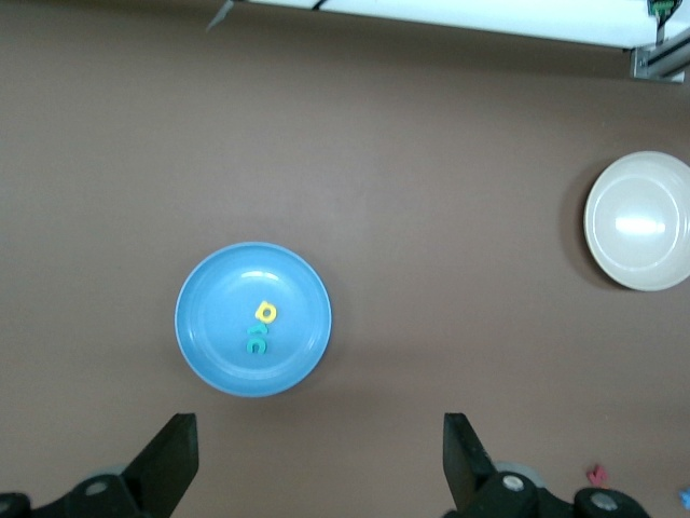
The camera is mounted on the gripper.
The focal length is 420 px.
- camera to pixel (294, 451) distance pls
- 0.562 m
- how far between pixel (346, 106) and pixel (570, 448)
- 0.586 m
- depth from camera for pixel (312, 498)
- 0.565 m
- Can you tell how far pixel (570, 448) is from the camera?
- 0.605 m
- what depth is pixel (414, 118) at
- 0.580 m
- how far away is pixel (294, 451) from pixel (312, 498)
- 0.069 m
